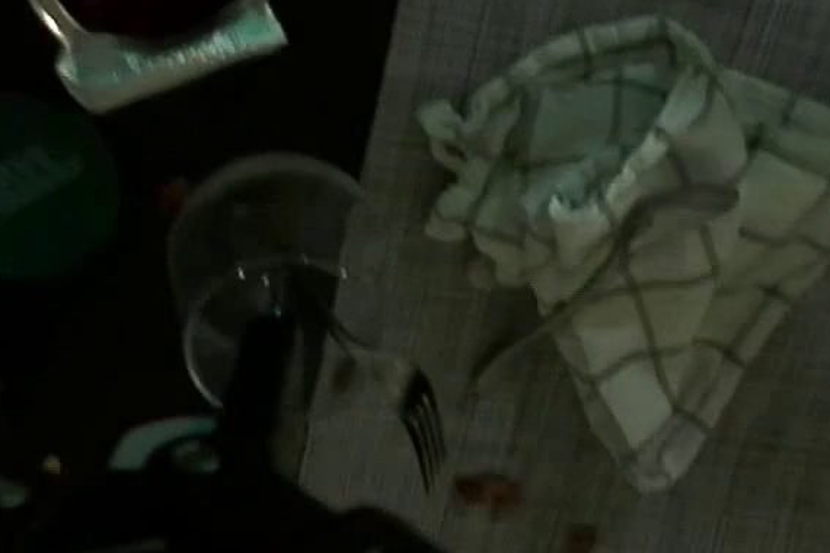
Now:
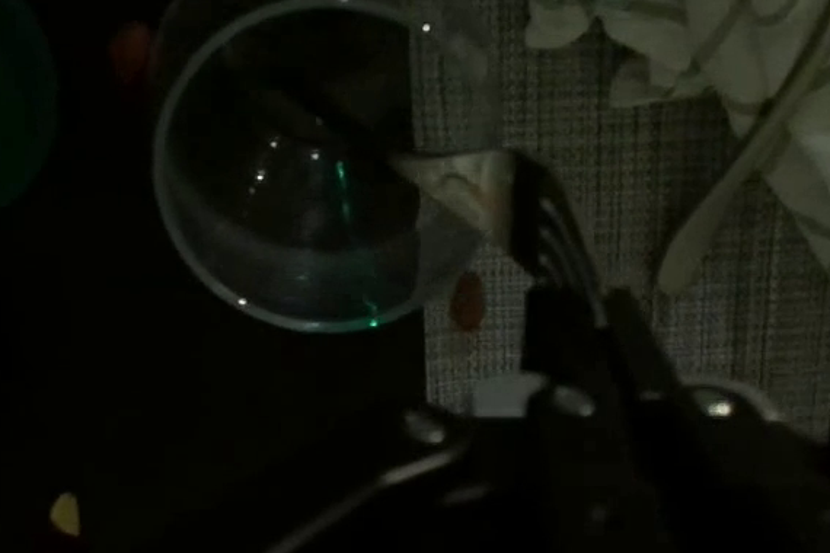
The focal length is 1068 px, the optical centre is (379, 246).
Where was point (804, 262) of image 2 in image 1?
[569, 389]
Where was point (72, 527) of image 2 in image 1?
[56, 467]
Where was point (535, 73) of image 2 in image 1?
[425, 248]
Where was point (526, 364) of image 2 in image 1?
on the gripper
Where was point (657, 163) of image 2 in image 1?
[491, 315]
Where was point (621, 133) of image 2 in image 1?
[473, 293]
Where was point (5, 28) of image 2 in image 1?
[91, 162]
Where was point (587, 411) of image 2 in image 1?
on the gripper
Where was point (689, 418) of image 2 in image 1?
on the gripper
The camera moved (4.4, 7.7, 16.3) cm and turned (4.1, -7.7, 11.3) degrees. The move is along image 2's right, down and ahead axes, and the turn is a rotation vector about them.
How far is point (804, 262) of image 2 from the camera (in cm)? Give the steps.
In image 1: (569, 389)
Lens distortion: small
With the camera's turn undone = (569, 389) rotated by (-4.1, 7.7, -11.3) degrees = (757, 417)
Shift in y = 417 - 262 = 155 px
Pixels from centre = 417 - 246 = 171 px
Depth = (focal length * move down - pixels from centre * move ahead) / shift = (1068 * 7.7 - 171 * 16.3) / 155 = (8223.6 - 2787.3) / 155 = 5436.3 / 155 = 35.1 cm
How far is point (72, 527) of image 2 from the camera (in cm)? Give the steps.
In image 1: (56, 467)
Lens distortion: small
With the camera's turn undone = (56, 467) rotated by (-4.1, 7.7, -11.3) degrees = (258, 585)
Shift in x = 258 - 72 = 186 px
Pixels from centre = 258 - 379 = -121 px
Depth = (focal length * move right - pixels from centre * move ahead) / shift = (1068 * 4.4 - (-121) * 16.3) / 186 = (4699.2 - (-1972.3)) / 186 = 6671.5 / 186 = 35.9 cm
